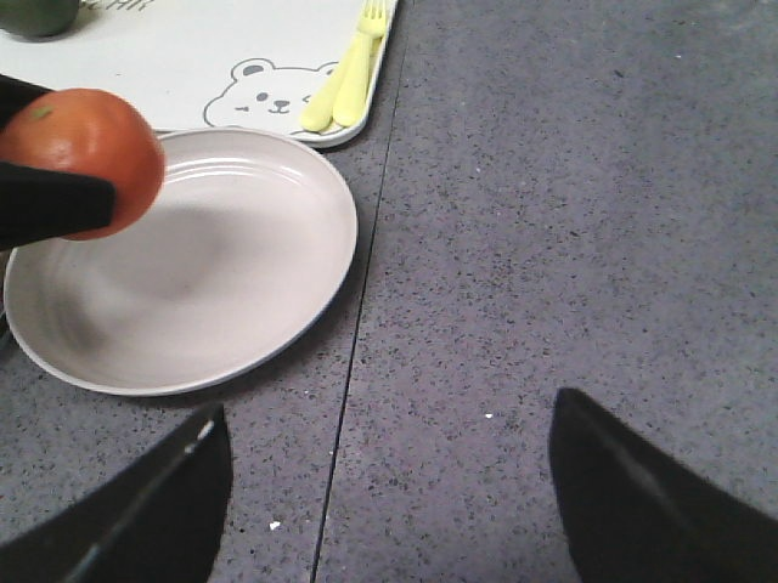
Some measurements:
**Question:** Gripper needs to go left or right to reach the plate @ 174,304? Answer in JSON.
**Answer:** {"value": "left"}

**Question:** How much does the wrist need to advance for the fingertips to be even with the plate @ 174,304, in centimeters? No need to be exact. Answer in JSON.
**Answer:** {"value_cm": 23}

